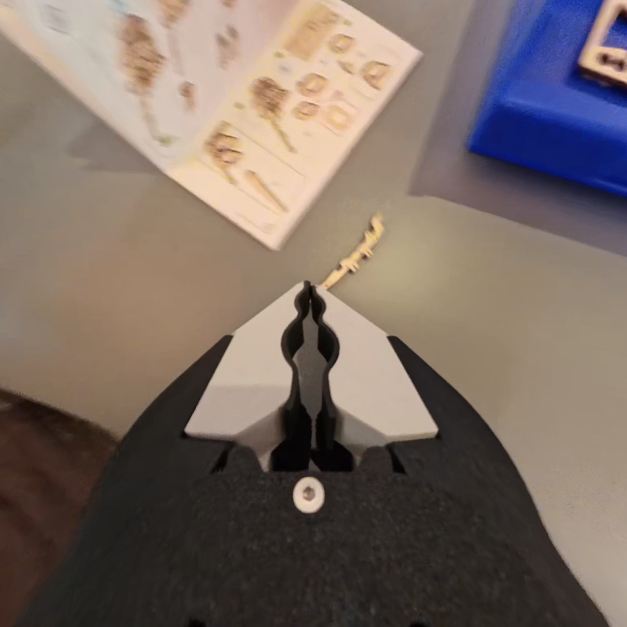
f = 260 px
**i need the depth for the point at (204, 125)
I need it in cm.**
17.3

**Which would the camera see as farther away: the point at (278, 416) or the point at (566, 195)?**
point at (566, 195)

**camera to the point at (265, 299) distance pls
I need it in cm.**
16.4

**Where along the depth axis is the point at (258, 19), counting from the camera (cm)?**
16.1

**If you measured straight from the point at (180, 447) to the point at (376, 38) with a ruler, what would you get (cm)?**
25.5

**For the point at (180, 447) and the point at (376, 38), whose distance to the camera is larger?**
point at (376, 38)

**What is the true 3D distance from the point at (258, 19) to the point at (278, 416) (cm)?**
22.7

